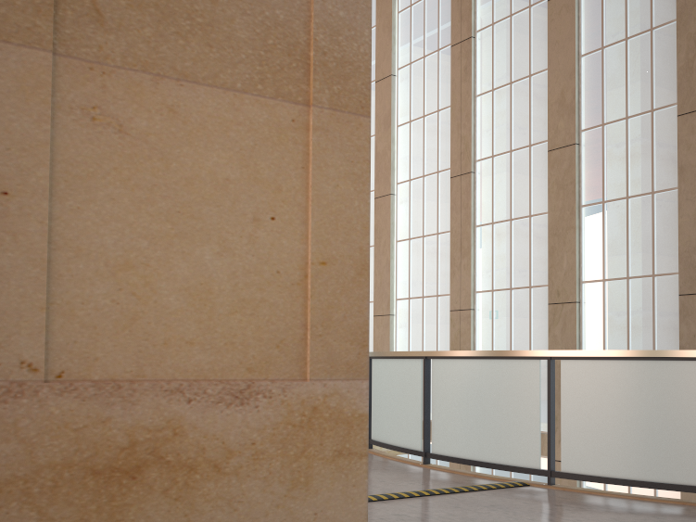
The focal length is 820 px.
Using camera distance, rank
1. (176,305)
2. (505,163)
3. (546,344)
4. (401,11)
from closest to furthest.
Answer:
(176,305) < (546,344) < (505,163) < (401,11)

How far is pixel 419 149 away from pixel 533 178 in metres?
4.49

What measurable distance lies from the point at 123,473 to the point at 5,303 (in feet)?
4.31

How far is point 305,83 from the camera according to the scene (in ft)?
20.7

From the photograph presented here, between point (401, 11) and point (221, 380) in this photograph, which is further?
point (401, 11)

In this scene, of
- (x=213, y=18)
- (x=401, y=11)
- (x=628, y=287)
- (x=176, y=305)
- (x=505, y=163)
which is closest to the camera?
(x=176, y=305)

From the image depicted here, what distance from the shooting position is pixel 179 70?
5.73 metres

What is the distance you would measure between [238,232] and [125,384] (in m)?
1.35

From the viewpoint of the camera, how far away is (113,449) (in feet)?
16.9

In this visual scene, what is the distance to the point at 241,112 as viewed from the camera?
5971 mm

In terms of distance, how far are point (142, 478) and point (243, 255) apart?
1700mm

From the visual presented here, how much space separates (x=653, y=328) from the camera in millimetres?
16610

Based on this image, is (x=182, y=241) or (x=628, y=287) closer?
(x=182, y=241)

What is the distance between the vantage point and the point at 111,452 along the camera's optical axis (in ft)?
16.9

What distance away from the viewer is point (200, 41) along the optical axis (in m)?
5.84

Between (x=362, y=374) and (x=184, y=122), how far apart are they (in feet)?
7.52

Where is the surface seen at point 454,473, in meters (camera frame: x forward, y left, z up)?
(11.70, -1.54, -3.06)

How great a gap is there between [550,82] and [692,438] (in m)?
11.6

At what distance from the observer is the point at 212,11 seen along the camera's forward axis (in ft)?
19.4

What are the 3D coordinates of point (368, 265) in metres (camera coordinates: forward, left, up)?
(6.44, -0.16, -0.04)

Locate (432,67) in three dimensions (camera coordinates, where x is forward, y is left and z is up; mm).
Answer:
(23165, -2304, 5301)

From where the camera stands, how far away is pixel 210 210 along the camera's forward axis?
5.75 meters

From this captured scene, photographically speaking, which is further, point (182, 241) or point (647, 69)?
point (647, 69)
